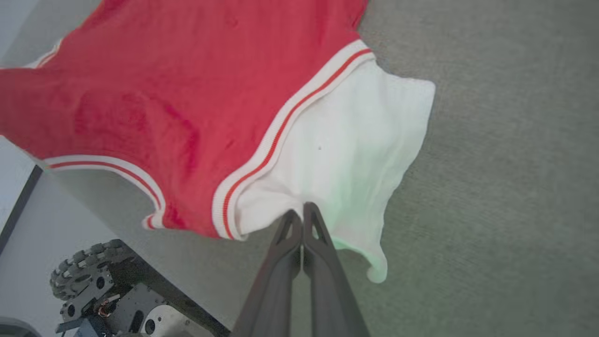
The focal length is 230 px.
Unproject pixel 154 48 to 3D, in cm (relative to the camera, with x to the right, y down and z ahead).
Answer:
(-14.8, -13.8, 22.8)

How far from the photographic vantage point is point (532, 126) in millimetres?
153

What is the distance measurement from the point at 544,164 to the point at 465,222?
0.065 meters

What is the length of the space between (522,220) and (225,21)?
0.283 metres

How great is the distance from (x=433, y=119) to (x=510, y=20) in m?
0.108

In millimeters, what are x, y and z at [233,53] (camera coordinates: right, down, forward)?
(-59, -116, 201)

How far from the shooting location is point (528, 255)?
13.7 centimetres

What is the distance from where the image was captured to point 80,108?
0.669 ft

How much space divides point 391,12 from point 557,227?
204 millimetres

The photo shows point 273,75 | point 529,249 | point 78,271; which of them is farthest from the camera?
point 78,271

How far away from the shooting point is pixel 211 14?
0.220 meters

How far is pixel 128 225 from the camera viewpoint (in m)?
0.235

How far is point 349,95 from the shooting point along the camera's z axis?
5.89 inches

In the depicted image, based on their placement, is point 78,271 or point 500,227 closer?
point 500,227

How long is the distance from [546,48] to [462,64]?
6.4 cm

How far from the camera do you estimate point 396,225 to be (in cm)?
16.0

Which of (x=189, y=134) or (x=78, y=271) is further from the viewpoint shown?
(x=78, y=271)

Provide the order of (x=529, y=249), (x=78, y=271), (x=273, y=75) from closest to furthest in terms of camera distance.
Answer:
1. (x=529, y=249)
2. (x=273, y=75)
3. (x=78, y=271)

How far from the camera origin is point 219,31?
0.211 meters

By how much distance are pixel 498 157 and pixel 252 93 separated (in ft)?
0.605

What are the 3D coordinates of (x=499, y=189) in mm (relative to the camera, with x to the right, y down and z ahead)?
(131, 3, 150)

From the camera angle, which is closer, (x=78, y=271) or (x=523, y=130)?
(x=523, y=130)

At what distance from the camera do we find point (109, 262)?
1.352ft
